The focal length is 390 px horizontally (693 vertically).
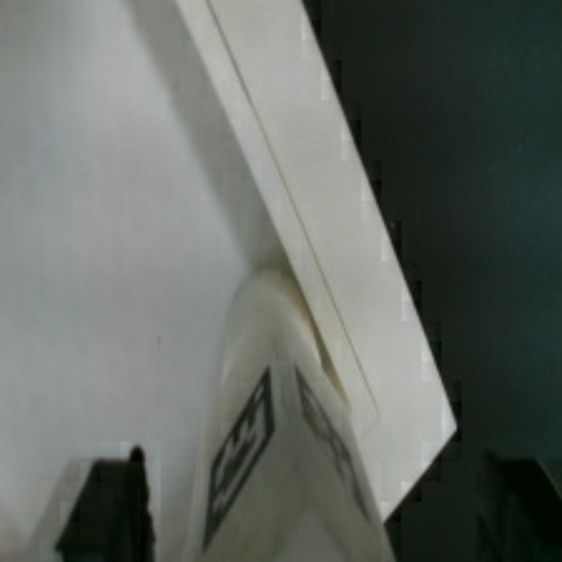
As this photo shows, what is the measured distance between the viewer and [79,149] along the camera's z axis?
13.6 cm

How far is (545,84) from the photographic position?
0.502 ft

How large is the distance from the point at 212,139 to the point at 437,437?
9.9 centimetres

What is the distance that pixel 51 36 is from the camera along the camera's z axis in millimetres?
130

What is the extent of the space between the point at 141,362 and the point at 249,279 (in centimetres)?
4.5

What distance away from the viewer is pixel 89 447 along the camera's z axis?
0.15m

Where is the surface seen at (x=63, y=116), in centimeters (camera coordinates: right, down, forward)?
(-7.5, -3.0, 13.4)

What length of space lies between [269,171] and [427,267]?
0.249ft

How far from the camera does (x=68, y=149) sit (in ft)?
0.45

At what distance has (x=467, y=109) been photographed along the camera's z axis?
15.1 centimetres

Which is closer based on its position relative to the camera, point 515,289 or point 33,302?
point 33,302

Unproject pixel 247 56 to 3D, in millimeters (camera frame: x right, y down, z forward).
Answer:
(-11, -35, 111)

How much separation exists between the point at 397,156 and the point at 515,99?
0.05m

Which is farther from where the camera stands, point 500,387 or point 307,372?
point 500,387

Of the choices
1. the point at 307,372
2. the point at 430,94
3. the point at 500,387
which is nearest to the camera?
the point at 307,372

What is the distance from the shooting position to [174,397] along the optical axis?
15.5 centimetres

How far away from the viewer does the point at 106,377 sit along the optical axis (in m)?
0.15

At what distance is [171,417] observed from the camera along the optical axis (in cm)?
15.6

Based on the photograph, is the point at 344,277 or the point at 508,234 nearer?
the point at 344,277

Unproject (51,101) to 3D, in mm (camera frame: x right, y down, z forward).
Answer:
(-78, -33, 133)

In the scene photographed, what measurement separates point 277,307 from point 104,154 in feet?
0.22

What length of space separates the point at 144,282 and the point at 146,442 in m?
0.04

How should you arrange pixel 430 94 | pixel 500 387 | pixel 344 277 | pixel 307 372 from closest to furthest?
pixel 307 372 < pixel 344 277 < pixel 430 94 < pixel 500 387
